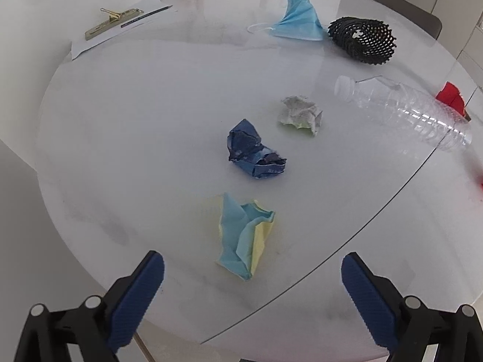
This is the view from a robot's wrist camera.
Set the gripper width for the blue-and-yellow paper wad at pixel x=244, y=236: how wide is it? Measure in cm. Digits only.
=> 3.6
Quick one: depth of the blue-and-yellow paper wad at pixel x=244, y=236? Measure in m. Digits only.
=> 0.168
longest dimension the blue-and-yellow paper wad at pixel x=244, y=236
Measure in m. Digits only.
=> 0.058
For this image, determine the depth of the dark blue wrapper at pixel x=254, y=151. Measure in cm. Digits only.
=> 20.2
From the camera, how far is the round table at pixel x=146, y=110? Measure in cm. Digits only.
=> 24.6
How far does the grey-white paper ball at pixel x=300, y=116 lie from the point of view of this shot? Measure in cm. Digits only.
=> 22.9
